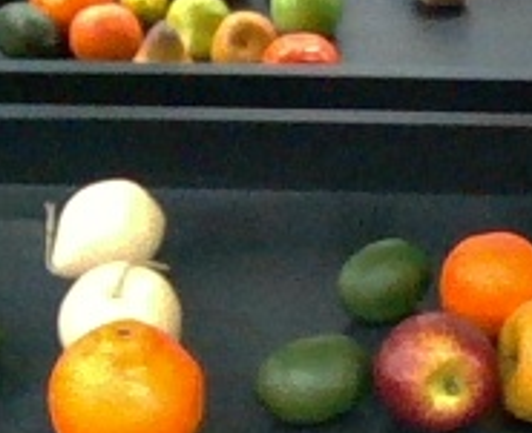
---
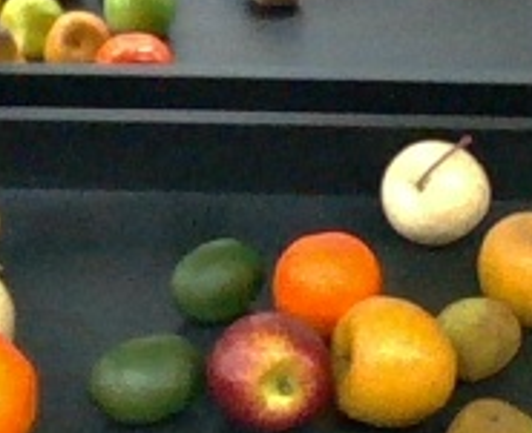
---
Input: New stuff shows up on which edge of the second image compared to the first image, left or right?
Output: right
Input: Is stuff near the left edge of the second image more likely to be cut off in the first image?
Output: no
